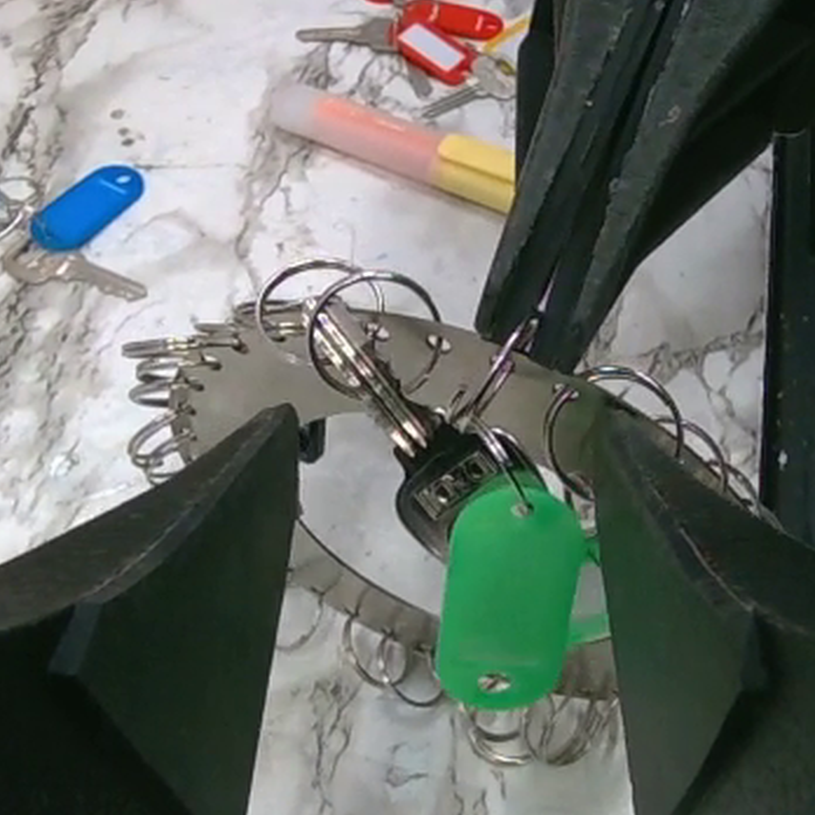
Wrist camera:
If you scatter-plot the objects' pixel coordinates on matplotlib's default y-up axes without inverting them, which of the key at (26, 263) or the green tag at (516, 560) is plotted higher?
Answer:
the green tag
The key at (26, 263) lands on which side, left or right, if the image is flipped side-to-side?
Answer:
right
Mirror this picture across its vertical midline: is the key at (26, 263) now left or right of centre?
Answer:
right
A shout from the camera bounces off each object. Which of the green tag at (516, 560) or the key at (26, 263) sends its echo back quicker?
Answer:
the green tag
